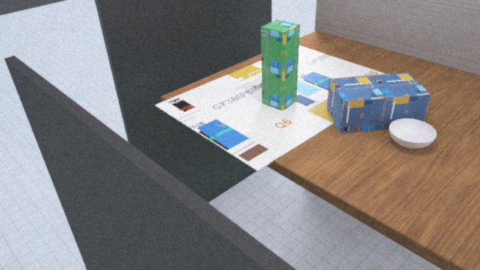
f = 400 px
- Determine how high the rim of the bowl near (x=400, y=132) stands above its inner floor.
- 2.6cm
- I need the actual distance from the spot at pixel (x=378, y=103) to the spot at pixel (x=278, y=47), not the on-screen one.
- 25.9cm
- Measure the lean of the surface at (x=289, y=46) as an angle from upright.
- 0 degrees
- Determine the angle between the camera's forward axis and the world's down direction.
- 56 degrees
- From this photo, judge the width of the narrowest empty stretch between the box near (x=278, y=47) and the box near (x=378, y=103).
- 8.4cm
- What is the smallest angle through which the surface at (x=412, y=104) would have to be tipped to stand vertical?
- 0 degrees
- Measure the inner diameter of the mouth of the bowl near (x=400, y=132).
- 9.2cm
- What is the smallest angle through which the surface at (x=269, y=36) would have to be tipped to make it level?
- 90 degrees
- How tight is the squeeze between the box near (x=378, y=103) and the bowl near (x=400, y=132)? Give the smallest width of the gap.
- 0.9cm
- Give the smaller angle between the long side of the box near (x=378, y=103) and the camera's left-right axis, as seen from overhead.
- 6 degrees
